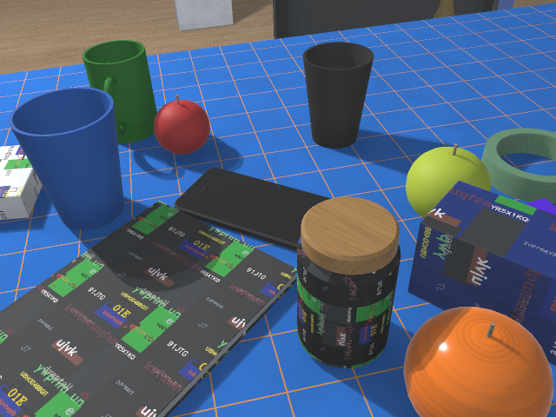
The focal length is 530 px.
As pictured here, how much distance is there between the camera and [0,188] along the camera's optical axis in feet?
1.637

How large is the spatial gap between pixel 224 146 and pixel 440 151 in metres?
0.242

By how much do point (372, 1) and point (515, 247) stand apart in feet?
4.246

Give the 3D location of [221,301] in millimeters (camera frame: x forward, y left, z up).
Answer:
(404, 43, -71)

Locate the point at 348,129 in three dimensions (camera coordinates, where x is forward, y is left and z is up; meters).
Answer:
(0.572, -0.075, 0.084)

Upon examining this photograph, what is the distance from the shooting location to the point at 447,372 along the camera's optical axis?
290mm

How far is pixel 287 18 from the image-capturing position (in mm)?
1557

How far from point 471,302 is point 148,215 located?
28.3 centimetres

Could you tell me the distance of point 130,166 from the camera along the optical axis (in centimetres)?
57.1

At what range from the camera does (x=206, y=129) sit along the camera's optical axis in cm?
56.8

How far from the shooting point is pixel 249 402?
0.349m

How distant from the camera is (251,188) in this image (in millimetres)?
520

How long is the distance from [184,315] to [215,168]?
0.648ft

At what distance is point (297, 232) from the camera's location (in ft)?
1.534

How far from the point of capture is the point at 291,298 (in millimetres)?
419

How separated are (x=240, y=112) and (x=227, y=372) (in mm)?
372

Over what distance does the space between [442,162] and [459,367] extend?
20.7 cm

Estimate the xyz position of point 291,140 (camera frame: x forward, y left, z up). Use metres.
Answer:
(0.603, -0.015, 0.077)
